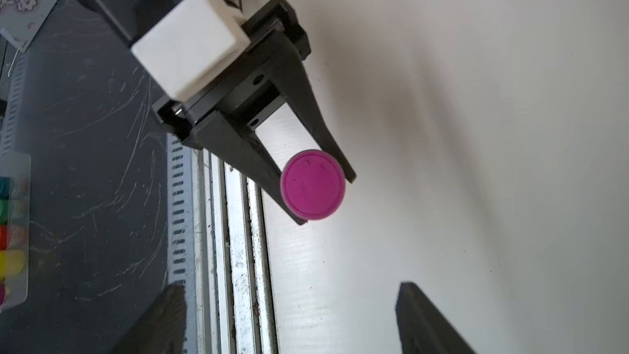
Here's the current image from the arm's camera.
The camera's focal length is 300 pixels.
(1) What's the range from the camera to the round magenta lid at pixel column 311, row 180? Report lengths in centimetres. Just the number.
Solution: 15.3
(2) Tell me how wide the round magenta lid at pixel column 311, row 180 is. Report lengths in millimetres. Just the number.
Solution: 32
